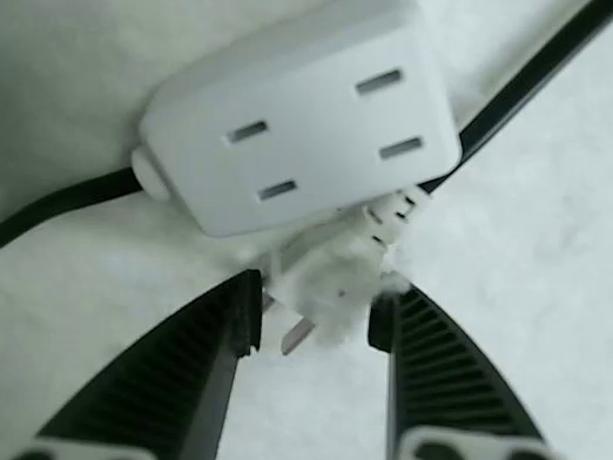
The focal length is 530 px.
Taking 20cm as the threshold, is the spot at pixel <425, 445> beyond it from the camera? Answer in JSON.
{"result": false}
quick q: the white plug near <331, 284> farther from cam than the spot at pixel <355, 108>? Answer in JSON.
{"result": true}
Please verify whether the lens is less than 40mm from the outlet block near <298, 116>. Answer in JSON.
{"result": false}
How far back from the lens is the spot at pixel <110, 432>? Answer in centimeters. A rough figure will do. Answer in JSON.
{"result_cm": 8}
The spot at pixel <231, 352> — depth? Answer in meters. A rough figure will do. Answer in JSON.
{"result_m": 0.12}
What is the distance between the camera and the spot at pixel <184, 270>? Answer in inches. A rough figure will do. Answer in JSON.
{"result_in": 5}
